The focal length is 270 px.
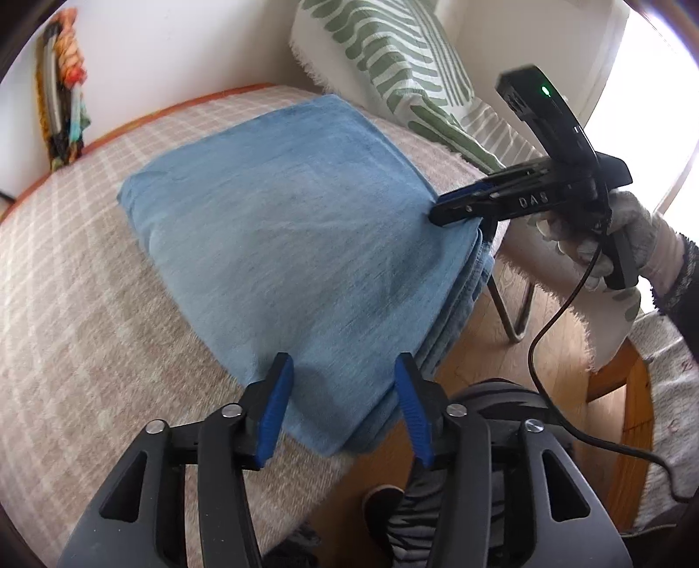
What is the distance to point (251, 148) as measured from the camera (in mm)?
181

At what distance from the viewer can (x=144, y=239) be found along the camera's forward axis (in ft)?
0.44

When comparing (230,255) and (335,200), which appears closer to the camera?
(230,255)

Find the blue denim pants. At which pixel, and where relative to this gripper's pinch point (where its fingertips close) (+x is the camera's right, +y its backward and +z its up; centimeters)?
[297,227], offset (-2.9, -2.4, 7.2)

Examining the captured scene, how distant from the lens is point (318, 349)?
12.5 cm

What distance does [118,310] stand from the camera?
0.13 meters

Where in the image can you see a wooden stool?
(629, 393)

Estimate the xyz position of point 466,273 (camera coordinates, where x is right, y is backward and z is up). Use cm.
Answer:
(8.2, -17.4, 1.2)

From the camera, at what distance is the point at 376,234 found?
0.17 metres

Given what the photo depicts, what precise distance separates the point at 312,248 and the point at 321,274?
1.7 cm

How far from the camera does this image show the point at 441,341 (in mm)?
158

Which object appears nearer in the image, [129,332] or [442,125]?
[129,332]

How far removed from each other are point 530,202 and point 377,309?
12.0cm

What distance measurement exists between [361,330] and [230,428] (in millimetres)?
83

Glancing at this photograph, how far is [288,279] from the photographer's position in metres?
0.14

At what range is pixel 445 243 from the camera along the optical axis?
0.582 feet

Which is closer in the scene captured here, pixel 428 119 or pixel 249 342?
pixel 249 342

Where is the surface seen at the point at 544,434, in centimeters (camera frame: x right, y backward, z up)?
(5.8, -5.5, -4.3)

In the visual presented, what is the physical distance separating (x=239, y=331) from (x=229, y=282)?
0.03 meters
